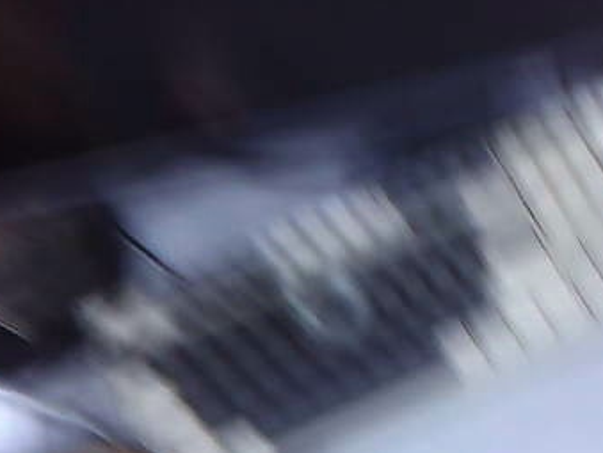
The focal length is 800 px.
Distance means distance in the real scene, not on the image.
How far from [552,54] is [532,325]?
0.606 feet

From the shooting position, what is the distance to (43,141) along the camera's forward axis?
36.0 cm

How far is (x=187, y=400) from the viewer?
48.8cm

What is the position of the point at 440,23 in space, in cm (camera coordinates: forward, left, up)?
(34.9, -6.1, 8.9)

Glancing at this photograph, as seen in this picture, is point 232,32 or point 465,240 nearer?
point 232,32

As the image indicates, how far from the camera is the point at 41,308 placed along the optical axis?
0.525 meters

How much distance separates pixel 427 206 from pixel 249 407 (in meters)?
0.171

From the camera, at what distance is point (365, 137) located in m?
0.558

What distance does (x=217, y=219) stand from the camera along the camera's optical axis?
54.9cm

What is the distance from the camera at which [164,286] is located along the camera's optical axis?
0.522m

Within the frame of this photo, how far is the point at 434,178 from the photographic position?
53.3 centimetres

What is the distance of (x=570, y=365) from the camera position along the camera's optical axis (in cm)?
50.9

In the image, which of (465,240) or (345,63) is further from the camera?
(465,240)

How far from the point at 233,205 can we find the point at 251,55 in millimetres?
221

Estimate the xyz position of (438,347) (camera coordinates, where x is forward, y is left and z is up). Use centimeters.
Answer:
(49.0, -8.4, -7.4)

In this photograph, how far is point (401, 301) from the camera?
501 millimetres

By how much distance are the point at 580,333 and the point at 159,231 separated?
0.944 ft

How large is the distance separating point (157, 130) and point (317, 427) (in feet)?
0.690

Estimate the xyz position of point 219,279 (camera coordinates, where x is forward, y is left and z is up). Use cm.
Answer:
(51.9, 5.2, -3.4)

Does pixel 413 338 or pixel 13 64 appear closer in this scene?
pixel 13 64

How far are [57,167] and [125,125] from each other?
4.0 centimetres
